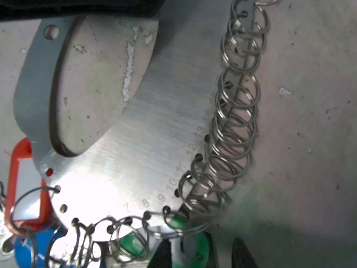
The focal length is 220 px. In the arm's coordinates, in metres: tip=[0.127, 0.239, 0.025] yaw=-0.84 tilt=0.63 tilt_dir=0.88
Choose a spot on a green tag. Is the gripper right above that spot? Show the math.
Green tag: pixel (191, 254)
Spot straight below the gripper: (199, 239)
Gap right in the image ≈ -0.003 m
Gap up in the image ≈ -0.007 m
Image right, in the arm's axes = (cos(yaw), sin(yaw)) = (cos(-0.84), sin(-0.84)) = (0.667, -0.745)
Image up, in the arm's axes = (-sin(yaw), cos(yaw)) = (0.745, 0.667)
Move = gap right * image right + gap up * image up = -0.003 * (0.667, -0.745) + (-0.007) * (0.745, 0.667) = (-0.007, -0.002) m
Target = tip + move = (0.127, 0.239) + (-0.007, -0.002) = (0.120, 0.237) m
Length of the move = sqrt((-0.007)^2 + (-0.002)^2) = 0.007 m
Lined up (within 0.02 m)? 0.007 < 0.02, so yes
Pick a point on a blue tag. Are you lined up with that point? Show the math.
Blue tag: pixel (59, 257)
Spot straight below the gripper: (199, 239)
Gap right in the image ≈ -0.070 m
Gap up in the image ≈ -0.010 m
Image right, in the arm's axes = (cos(yaw), sin(yaw)) = (cos(-0.84), sin(-0.84)) = (0.667, -0.745)
Image up, in the arm's axes = (-sin(yaw), cos(yaw)) = (0.745, 0.667)
Move = gap right * image right + gap up * image up = -0.070 * (0.667, -0.745) + (-0.010) * (0.745, 0.667) = (-0.054, 0.045) m
Target = tip + move = (0.127, 0.239) + (-0.054, 0.045) = (0.073, 0.284) m
Length of the move = sqrt((-0.054)^2 + 0.045^2) = 0.070 m
Lined up (within 0.02 m)? 0.070 >= 0.02, so no
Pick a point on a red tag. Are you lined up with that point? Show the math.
Red tag: pixel (26, 188)
Spot straight below the gripper: (199, 239)
Gap right in the image ≈ -0.092 m
Gap up in the image ≈ 0.023 m
Image right, in the arm's axes = (cos(yaw), sin(yaw)) = (cos(-0.84), sin(-0.84)) = (0.667, -0.745)
Image up, in the arm's axes = (-sin(yaw), cos(yaw)) = (0.745, 0.667)
Move = gap right * image right + gap up * image up = -0.092 * (0.667, -0.745) + 0.023 * (0.745, 0.667) = (-0.044, 0.084) m
Target = tip + move = (0.127, 0.239) + (-0.044, 0.084) = (0.083, 0.323) m
Length of the move = sqrt((-0.044)^2 + 0.084^2) = 0.095 m
Lined up (within 0.02 m)? 0.095 >= 0.02, so no
